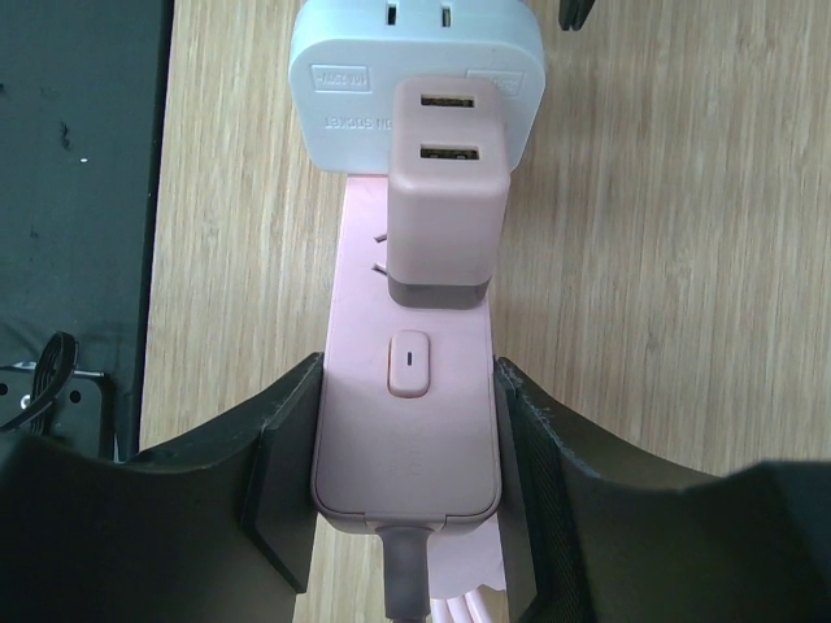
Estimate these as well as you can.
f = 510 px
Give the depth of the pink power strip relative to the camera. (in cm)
12.0 centimetres from the camera.
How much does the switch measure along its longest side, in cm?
It's about 1.7 centimetres long.
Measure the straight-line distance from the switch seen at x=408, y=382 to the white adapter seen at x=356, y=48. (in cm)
They're about 7.9 centimetres apart.
